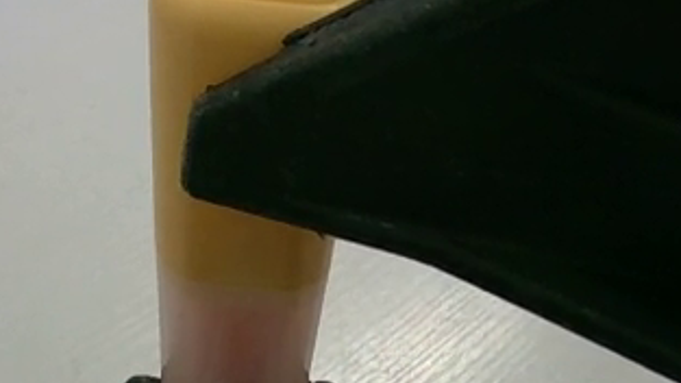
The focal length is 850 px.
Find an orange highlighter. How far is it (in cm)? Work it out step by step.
Pixel: (244, 279)
Endpoints: (155, 227), (330, 251)
Size in pixels = √((330 - 155)² + (251 - 227)²) = 177 px
Real size ≈ 2.3 cm
Distance from the camera = focal length × real size / size in pixels = 850 × 2.3 / 177 = 11.0 cm
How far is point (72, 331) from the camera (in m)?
0.329
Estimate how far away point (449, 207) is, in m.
0.081
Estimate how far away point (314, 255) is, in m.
0.111
